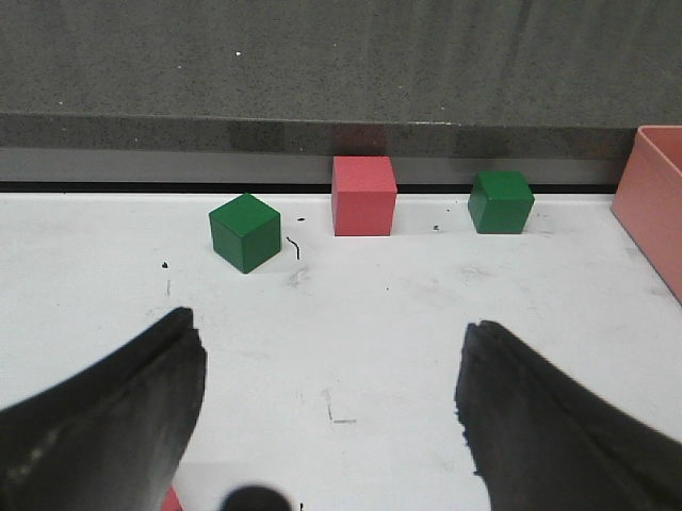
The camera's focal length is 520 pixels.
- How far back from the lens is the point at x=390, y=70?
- The point at x=390, y=70 lies at roughly 616 millimeters from the camera.
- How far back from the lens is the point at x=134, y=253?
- The point at x=134, y=253 lies at roughly 501 millimeters from the camera.
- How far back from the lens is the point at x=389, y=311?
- The point at x=389, y=311 lies at roughly 468 millimeters from the camera.
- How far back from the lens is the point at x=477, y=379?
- The point at x=477, y=379 lies at roughly 107 millimeters from the camera.
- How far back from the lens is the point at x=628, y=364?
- The point at x=628, y=364 lies at roughly 442 millimeters from the camera.
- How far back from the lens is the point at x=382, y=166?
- The point at x=382, y=166 lies at roughly 529 millimeters from the camera.
